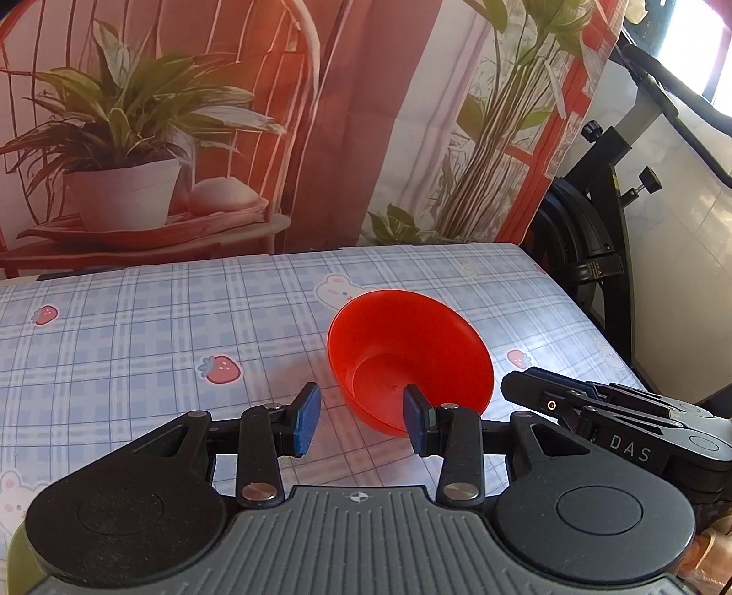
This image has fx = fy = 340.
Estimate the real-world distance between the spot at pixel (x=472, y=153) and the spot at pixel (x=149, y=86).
447 millimetres
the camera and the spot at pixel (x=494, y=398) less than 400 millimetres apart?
Yes
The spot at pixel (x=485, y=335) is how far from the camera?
329 millimetres
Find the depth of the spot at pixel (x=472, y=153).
468 millimetres
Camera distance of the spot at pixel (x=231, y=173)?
363 millimetres
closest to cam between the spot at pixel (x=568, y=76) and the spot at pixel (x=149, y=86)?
The spot at pixel (x=149, y=86)
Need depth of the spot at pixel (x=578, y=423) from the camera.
132 millimetres
